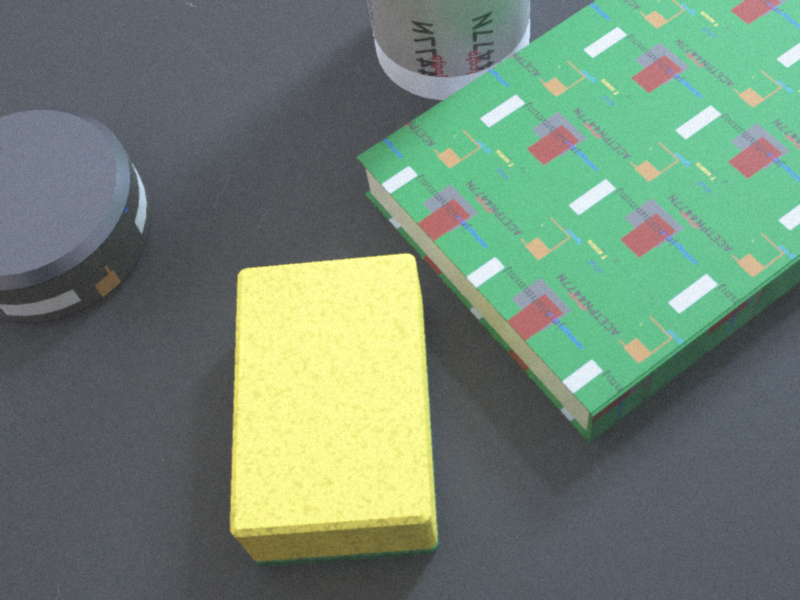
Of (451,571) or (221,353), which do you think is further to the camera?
(221,353)

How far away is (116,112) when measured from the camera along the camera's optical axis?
1.563ft

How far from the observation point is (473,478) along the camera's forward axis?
380 mm

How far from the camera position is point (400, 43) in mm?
439

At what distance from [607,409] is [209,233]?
0.18 meters

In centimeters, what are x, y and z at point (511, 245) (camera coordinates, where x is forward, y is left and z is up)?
(39.3, -4.1, 2.0)

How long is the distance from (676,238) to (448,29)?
0.398 ft

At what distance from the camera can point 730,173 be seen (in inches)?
15.68

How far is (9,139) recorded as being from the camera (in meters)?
0.43

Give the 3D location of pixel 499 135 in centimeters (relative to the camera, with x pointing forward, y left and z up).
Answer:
(41.7, -3.8, 6.4)

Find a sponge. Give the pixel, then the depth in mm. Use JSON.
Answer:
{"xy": [332, 413], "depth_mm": 355}

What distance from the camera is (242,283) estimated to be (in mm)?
382

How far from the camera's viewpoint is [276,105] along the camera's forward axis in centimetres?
46.9

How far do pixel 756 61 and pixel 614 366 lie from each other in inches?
5.68

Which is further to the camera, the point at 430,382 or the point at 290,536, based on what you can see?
the point at 430,382

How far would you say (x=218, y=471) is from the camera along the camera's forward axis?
0.39 m

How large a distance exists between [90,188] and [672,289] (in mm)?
221

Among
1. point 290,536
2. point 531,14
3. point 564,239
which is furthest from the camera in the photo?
point 531,14
